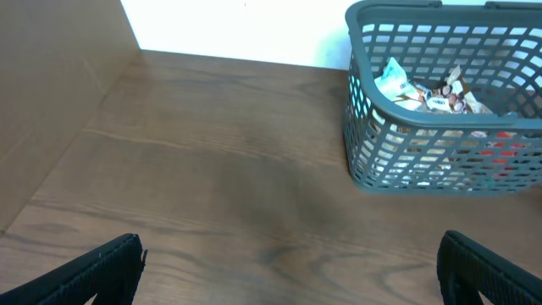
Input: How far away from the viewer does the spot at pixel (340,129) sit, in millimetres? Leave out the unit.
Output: 681
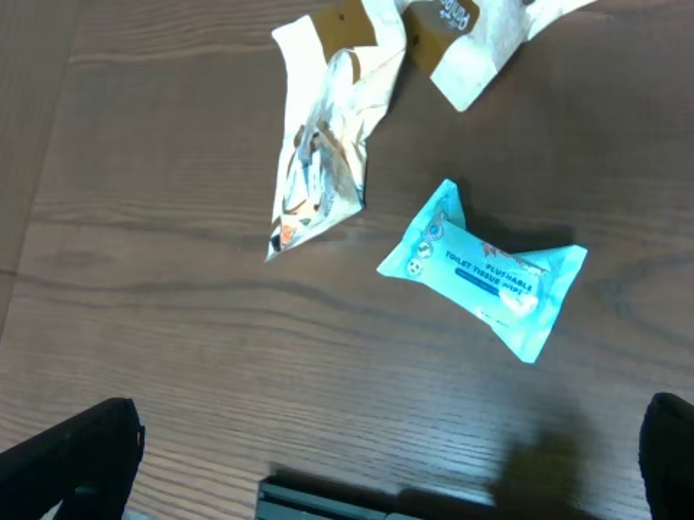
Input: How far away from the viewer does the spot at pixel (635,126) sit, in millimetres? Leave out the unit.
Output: 334
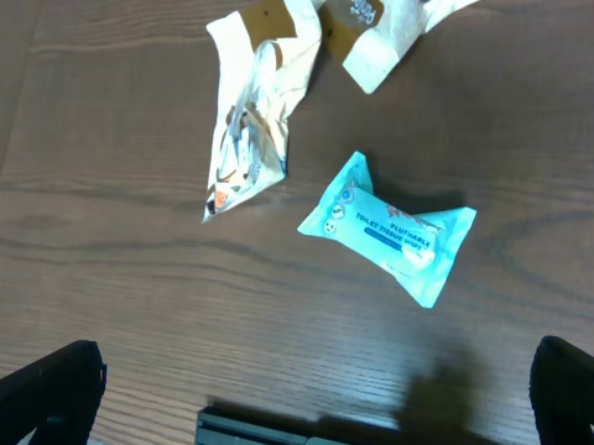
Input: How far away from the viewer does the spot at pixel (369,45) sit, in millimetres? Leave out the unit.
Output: 360
